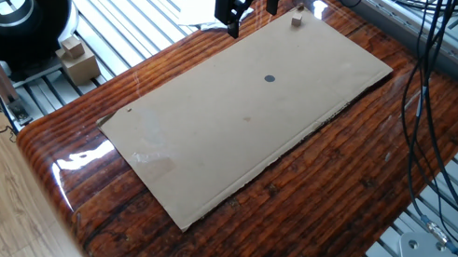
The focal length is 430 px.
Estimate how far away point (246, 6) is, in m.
0.677
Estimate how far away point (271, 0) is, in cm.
74.3
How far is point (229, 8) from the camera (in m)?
0.658
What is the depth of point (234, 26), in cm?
70.4
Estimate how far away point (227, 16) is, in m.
0.665
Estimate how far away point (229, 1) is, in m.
0.646
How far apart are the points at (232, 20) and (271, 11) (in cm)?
10.5
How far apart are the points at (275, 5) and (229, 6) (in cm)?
12.0
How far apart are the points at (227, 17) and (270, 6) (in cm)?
12.0
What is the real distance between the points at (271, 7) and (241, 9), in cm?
9.4
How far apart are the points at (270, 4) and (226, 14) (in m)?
0.122
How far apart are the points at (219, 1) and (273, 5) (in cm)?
12.7
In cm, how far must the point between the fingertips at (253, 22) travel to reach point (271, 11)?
4.2
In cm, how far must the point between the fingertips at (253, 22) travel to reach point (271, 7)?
4.4
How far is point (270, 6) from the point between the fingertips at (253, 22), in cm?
4.4
